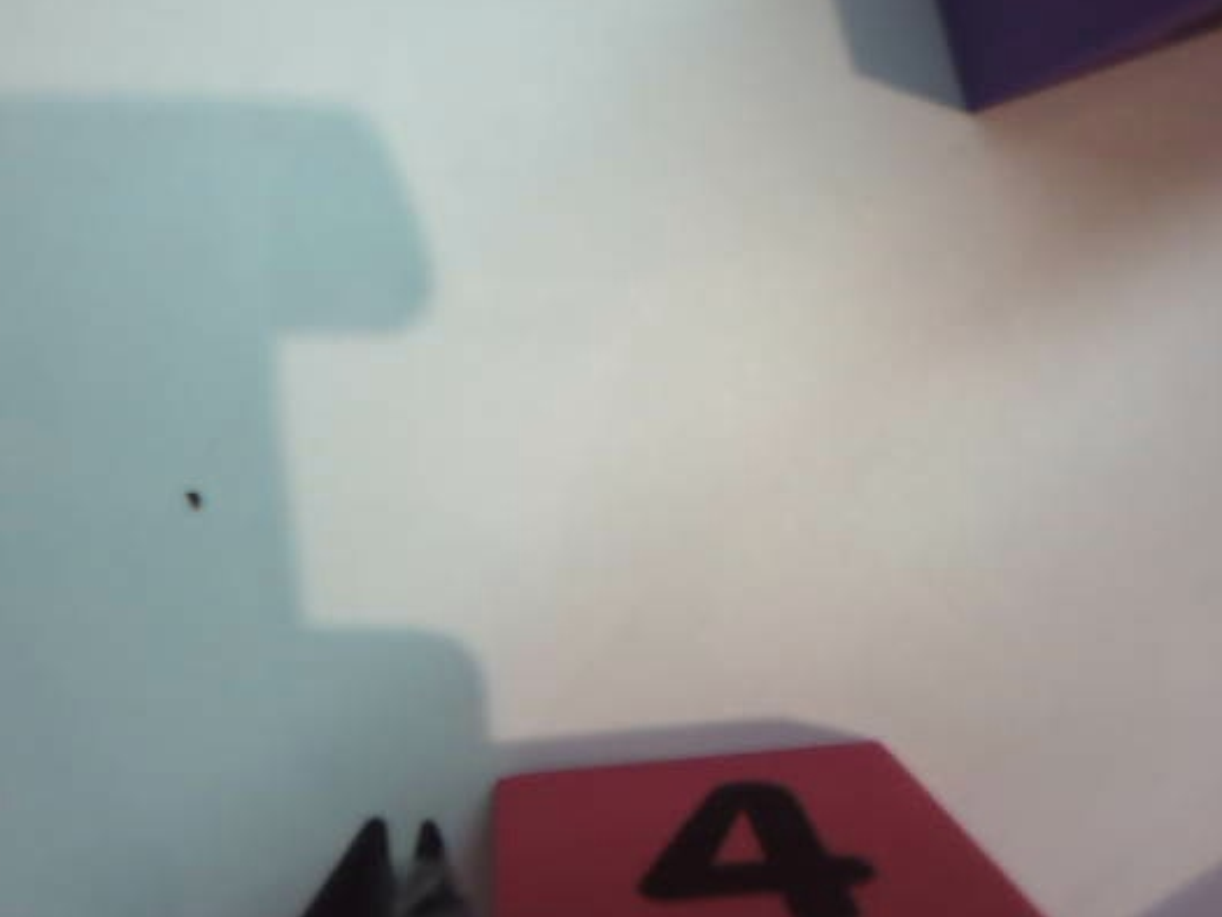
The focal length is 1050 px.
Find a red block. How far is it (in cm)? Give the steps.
Pixel: (790, 873)
Endpoints: (496, 869), (997, 869)
Apparent size = 997 − 496 = 501 px
Actual size ≈ 5.2 cm
Depth = focal length × actual size ÷ apparent size = 1050 × 5.2 ÷ 501 = 10.9 cm
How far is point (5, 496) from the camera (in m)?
0.136
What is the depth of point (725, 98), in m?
0.129
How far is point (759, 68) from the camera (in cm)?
12.9
